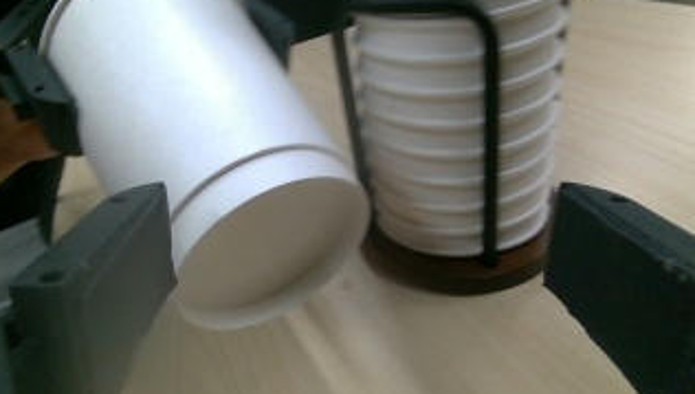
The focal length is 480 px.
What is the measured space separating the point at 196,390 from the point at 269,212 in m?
0.122

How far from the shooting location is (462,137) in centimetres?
19.1

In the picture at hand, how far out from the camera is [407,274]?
23.7cm

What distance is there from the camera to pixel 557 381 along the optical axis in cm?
18.1

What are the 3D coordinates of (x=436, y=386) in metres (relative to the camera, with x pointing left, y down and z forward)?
(-0.034, 0.072, 0.187)

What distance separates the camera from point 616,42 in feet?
1.415

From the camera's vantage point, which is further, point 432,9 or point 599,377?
point 599,377

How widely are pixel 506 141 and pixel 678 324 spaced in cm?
13.8

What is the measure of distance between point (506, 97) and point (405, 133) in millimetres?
41

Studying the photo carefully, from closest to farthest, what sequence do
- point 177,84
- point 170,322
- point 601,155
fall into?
point 177,84 < point 170,322 < point 601,155

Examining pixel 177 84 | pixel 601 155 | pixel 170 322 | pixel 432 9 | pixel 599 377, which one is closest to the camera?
pixel 177 84

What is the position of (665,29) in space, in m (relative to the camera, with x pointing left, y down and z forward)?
(-0.286, -0.151, 0.442)

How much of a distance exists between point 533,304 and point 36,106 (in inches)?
7.92

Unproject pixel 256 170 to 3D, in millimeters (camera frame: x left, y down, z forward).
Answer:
(22, -6, 113)

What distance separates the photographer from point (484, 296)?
8.62 inches

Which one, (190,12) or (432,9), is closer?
(190,12)

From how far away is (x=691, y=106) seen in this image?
32.5cm

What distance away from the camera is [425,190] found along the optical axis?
208mm

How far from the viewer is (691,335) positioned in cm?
6.2

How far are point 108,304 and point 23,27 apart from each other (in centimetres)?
13.9

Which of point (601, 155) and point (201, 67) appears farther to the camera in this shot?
point (601, 155)

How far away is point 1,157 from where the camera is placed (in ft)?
0.766

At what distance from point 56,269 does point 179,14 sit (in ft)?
0.332
